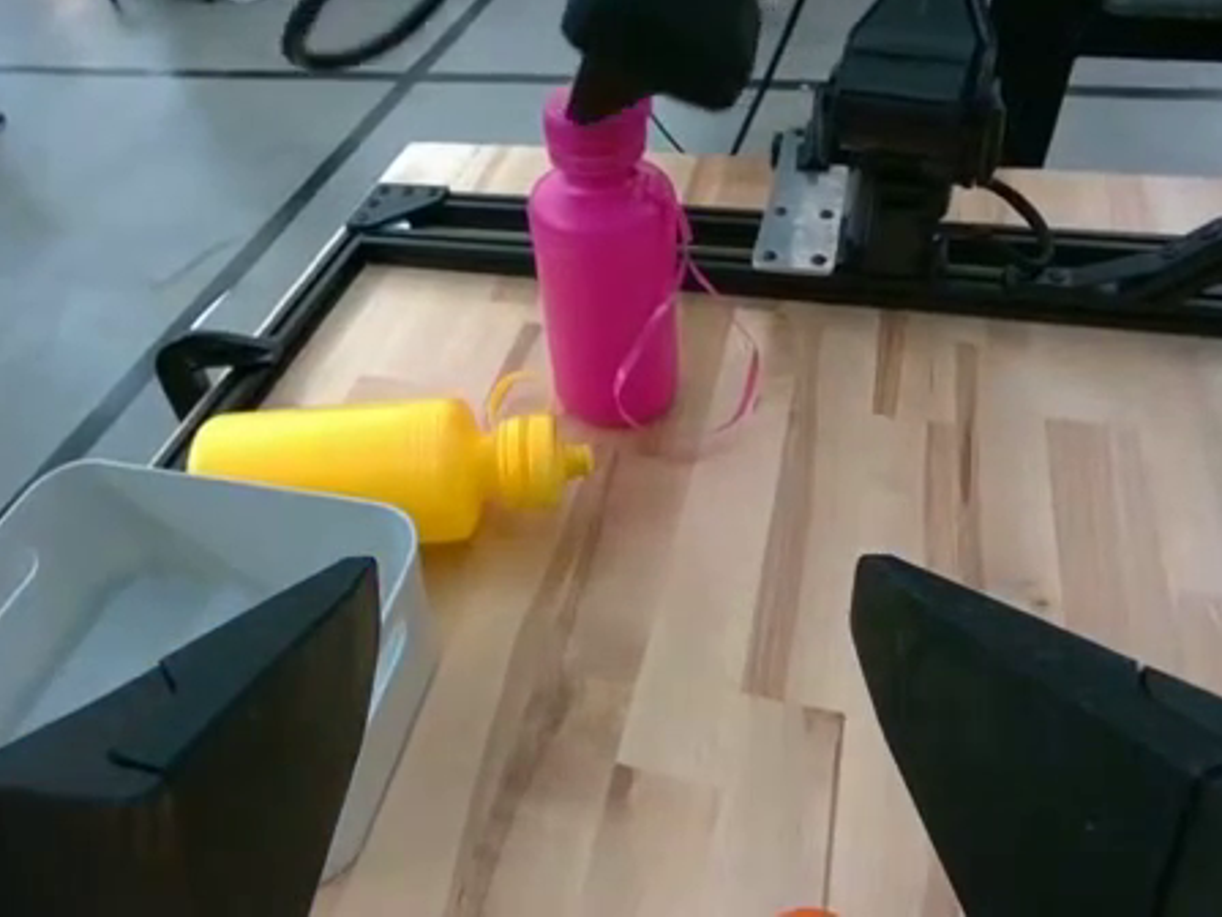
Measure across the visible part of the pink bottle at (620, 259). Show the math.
Physical size: about 7.0 cm
Edge pixels: (535, 259), (677, 259)
Size in pixels = 677 - 535 = 142 px
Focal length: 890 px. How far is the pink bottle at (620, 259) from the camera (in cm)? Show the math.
Distance = focal length * physical size / size in pixels = 890 * 7.0 / 142 = 43.9 cm
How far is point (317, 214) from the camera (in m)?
2.508
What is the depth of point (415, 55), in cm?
324.1
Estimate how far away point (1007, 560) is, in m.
0.407
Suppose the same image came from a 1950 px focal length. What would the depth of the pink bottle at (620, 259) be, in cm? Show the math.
Distance = focal length * physical size / size in pixels = 1950 * 7.0 / 142 = 96.1 cm
